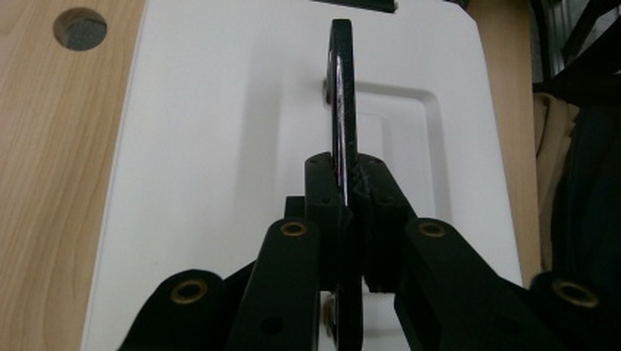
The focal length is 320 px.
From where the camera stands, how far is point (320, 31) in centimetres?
21.2

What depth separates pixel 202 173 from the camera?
0.574 ft

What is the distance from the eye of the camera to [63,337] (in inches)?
10.75

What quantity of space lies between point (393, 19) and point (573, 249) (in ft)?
1.12

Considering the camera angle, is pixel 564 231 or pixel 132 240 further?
pixel 564 231

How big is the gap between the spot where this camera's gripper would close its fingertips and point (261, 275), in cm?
5.6

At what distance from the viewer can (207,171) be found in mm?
176

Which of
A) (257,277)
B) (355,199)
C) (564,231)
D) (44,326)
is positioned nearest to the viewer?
(257,277)

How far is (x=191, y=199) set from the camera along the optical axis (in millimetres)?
170

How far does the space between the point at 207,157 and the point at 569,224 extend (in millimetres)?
413

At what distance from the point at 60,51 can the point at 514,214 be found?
0.51 metres

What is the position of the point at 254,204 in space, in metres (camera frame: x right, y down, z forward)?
(-0.031, 0.016, 0.176)

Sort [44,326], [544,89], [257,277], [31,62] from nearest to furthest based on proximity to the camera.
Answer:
1. [257,277]
2. [44,326]
3. [31,62]
4. [544,89]

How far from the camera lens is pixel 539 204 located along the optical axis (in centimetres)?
37.9

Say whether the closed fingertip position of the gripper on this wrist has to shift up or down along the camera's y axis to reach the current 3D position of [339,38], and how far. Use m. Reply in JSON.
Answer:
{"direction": "up", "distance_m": 0.055}

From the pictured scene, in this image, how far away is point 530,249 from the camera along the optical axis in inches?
13.76

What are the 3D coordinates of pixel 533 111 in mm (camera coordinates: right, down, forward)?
(298, -85, 421)

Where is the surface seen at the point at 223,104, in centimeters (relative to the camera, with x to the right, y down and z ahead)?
(-5.2, -4.2, 18.8)

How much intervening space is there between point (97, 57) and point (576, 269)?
0.56m

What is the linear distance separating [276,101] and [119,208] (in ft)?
0.34

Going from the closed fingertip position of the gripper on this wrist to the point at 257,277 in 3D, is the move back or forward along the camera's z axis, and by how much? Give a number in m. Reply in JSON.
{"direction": "back", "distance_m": 0.050}

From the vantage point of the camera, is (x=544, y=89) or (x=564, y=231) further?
(x=544, y=89)

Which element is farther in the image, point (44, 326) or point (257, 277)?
point (44, 326)

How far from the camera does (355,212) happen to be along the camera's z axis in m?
0.09

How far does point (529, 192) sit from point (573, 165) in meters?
0.08

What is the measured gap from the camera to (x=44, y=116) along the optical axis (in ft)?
0.98

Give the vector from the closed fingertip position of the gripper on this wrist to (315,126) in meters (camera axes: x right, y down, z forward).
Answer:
(-0.007, -0.033, 0.086)
